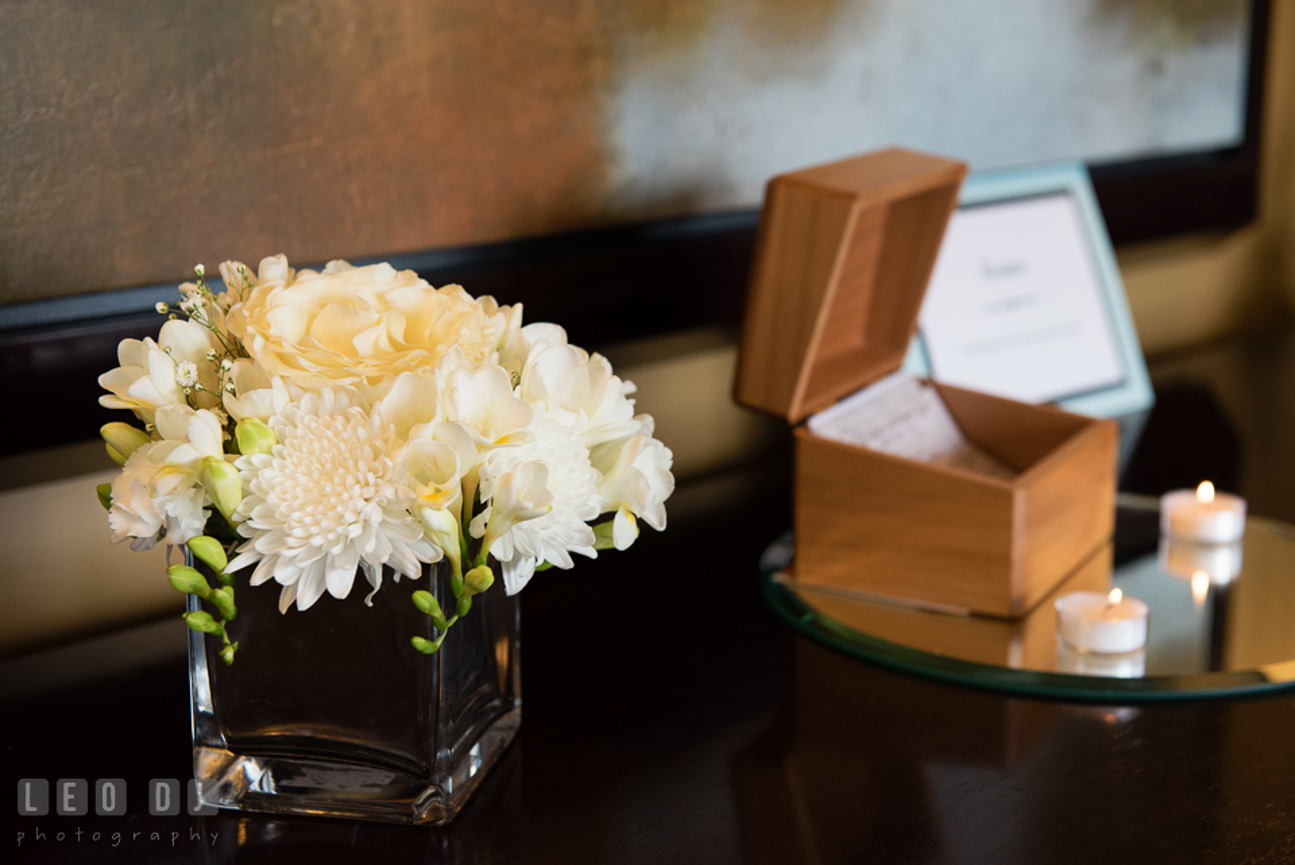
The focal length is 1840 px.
What is the depth value of the tea light candle at pixel <1101, 621>?
Answer:
75.5 centimeters
For the square glass vase at pixel <354, 702>, is its width over 20 centimeters? Return a boolean.
Answer:
false
What's the grasp width for the lit candle at pixel <1202, 516>?
Answer:
4.0 centimeters
How far is the white flower arrangement at pixel <370, 441> away from the tea light candle at pixel <1101, 621>?
Answer:
32.6 centimeters
